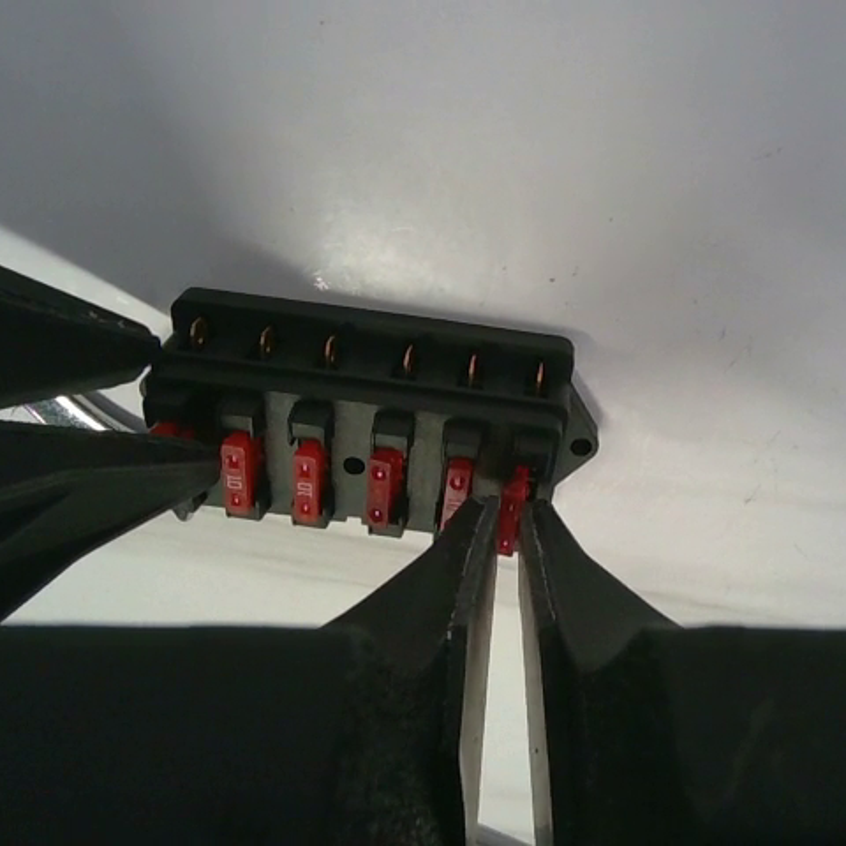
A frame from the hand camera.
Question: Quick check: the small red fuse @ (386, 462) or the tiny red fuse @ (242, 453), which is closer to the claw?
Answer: The small red fuse.

